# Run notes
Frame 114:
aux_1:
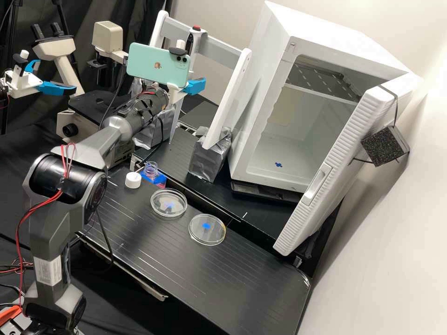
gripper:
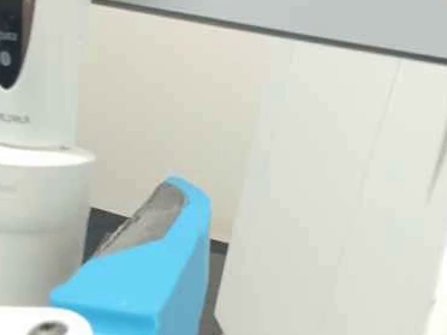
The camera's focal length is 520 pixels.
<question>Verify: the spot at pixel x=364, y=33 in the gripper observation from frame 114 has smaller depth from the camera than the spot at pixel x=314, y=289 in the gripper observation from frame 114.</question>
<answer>Yes</answer>
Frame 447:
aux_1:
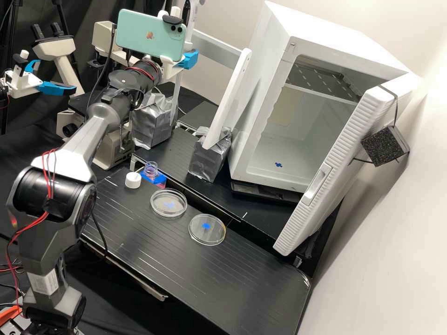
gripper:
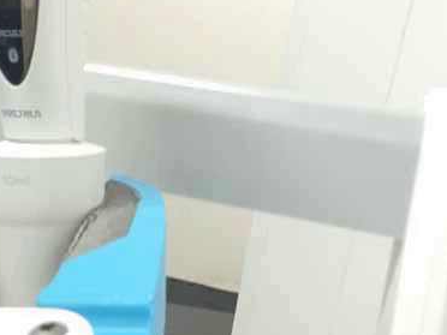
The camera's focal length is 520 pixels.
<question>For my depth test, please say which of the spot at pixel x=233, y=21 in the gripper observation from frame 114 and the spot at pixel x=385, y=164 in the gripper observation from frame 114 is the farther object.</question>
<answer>spot at pixel x=385, y=164 in the gripper observation from frame 114</answer>
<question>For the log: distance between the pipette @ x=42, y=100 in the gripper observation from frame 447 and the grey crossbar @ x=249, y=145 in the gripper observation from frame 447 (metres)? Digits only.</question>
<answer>0.129</answer>
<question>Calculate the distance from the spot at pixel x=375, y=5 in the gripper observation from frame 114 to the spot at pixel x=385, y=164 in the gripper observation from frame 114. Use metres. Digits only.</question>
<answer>0.145</answer>
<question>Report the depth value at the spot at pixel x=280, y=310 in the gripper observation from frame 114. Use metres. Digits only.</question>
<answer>0.387</answer>
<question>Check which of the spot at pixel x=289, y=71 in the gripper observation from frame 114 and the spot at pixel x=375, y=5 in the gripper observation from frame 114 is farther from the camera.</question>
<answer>spot at pixel x=289, y=71 in the gripper observation from frame 114</answer>
